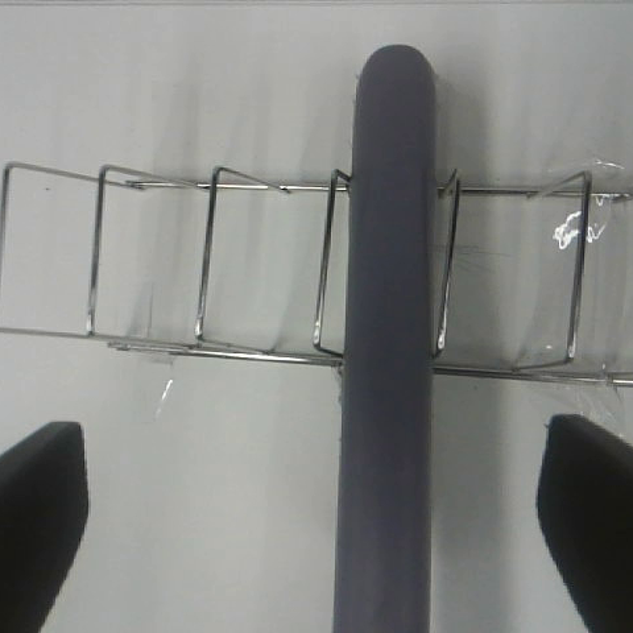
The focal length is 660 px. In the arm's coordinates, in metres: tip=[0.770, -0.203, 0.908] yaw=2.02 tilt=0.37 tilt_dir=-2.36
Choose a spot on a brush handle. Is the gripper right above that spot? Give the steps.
Brush handle: at (387, 330)
Going straight down, the gripper lands at: (350, 354)
Error right in the picture ≈ 0.015 m
Error up in the picture ≈ 0.017 m
Picture right, in the arm's axes = (cos(yaw), sin(yaw)) = (cos(2.02), sin(2.02)) = (-0.434, 0.901)
Picture up, in the arm's axes = (-sin(yaw), cos(yaw)) = (-0.901, -0.434)
Move = error right * picture right + error up * picture up = 0.015 * (-0.434, 0.901) + 0.017 * (-0.901, -0.434) = (-0.022, 0.006) m
Goal = tip + move = (0.770, -0.203) + (-0.022, 0.006) = (0.748, -0.197) m
Distance to move = sqrt((-0.022)^2 + 0.006^2) = 0.023 m
Lined up (within 0.02 m)? 0.023 >= 0.02, so no
